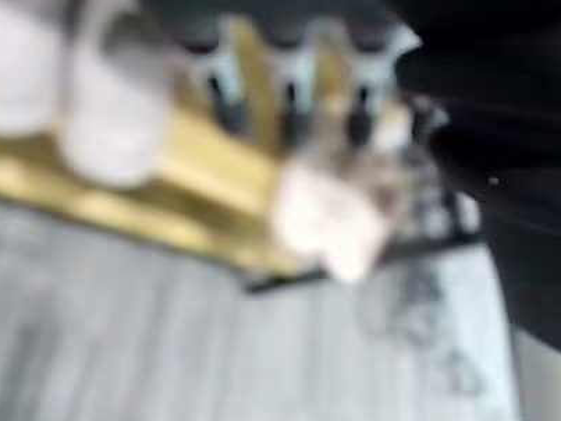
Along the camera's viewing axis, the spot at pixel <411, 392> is 96 cm out.
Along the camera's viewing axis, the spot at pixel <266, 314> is 87 cm out.
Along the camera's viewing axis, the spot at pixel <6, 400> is 58 cm out.
